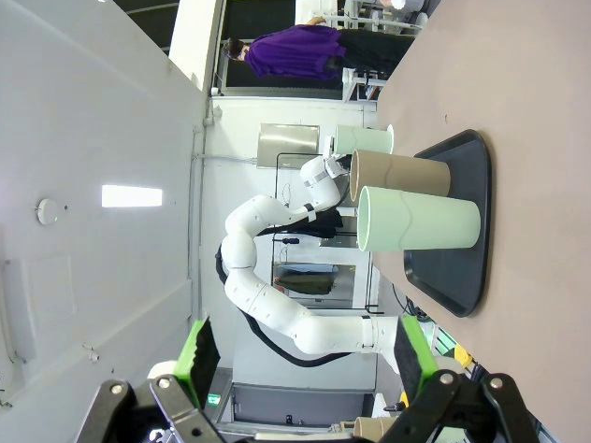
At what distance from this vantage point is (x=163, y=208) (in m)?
3.463

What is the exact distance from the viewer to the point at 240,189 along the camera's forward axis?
176.21 inches

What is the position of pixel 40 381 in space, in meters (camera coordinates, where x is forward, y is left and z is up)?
(1.477, 1.562, -0.959)

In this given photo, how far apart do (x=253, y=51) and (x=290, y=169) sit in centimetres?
221.4

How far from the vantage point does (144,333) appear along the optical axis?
2.967m

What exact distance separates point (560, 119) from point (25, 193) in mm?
2187

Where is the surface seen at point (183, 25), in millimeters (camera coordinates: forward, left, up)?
(4113, 1601, 2803)

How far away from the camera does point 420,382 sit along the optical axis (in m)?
0.099

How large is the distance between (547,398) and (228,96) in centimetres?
494.8

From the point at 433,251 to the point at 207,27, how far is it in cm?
472.5

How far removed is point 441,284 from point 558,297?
0.928 ft

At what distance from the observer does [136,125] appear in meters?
2.800

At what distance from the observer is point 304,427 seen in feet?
13.811

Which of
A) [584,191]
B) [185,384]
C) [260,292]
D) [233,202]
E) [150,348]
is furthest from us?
[233,202]

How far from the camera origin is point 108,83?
2238 millimetres

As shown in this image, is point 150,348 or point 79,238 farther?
point 150,348

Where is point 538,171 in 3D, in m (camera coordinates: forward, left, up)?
(0.282, -0.247, 0.053)

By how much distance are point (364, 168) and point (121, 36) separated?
9.147ft

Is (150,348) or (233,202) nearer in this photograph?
(150,348)

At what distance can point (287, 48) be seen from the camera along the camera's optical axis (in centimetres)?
217.6

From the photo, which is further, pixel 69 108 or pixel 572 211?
pixel 69 108

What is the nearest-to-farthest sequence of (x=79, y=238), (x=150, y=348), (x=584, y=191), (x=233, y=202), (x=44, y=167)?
(x=584, y=191)
(x=44, y=167)
(x=79, y=238)
(x=150, y=348)
(x=233, y=202)

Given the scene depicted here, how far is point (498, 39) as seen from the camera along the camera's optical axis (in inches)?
13.06
